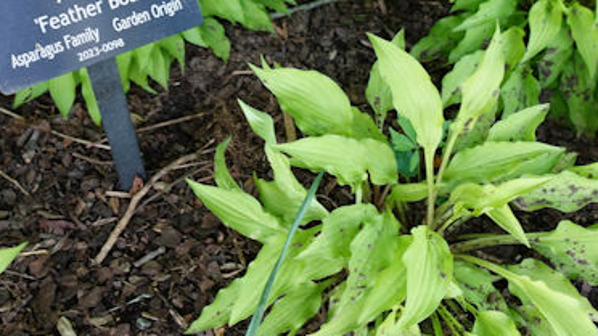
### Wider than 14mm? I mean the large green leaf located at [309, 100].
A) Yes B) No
A

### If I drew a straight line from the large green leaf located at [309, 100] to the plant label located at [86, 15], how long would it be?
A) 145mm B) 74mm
A

